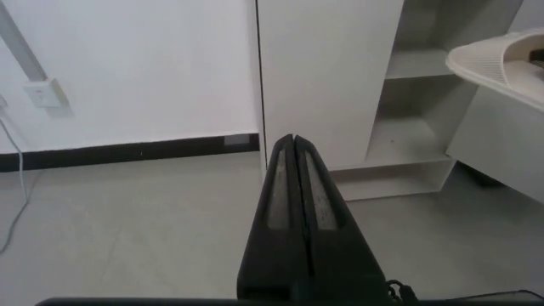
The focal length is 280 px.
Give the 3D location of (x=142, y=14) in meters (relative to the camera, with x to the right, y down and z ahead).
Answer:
(-0.294, -0.328, 0.628)

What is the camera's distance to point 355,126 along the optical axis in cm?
57.6

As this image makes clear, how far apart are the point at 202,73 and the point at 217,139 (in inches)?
8.15

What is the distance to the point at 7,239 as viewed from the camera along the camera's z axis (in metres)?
0.679

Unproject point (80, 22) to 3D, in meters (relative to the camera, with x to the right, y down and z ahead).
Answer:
(-0.436, -0.308, 0.625)

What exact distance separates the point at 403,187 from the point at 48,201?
38.94 inches

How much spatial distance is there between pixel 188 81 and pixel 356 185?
1.770ft

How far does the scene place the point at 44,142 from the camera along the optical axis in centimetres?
79.0

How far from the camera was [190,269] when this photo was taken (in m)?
0.612

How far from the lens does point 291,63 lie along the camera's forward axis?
0.472 meters

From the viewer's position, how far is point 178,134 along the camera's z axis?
82.6cm

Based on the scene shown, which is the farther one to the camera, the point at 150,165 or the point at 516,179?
the point at 150,165

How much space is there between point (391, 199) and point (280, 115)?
0.429m

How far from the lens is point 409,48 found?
26.49 inches

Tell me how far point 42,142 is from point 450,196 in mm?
1174

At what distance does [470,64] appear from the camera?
33.8cm

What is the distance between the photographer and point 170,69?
0.708 metres

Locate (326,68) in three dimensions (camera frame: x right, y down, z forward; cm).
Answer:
(10.0, -15.7, 48.8)

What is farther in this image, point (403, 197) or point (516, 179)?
point (403, 197)

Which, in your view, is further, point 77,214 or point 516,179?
point 77,214

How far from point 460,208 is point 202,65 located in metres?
0.781
